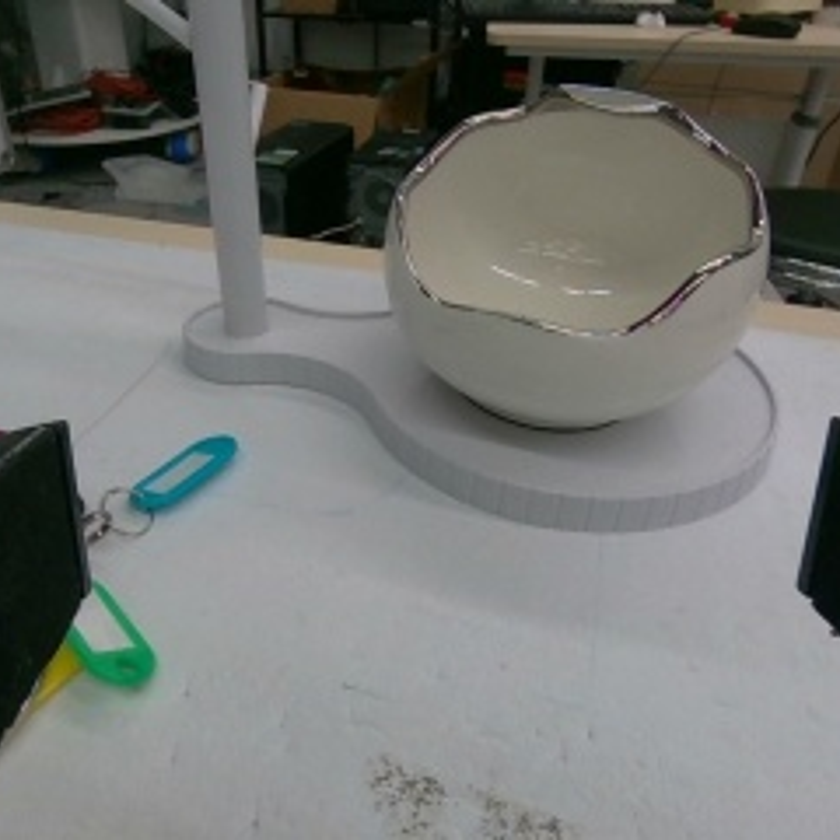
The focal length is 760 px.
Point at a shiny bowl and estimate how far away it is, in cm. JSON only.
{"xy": [579, 218], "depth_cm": 31.0}
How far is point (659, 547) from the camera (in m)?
0.253
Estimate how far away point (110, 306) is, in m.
0.399
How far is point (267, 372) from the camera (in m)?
0.333
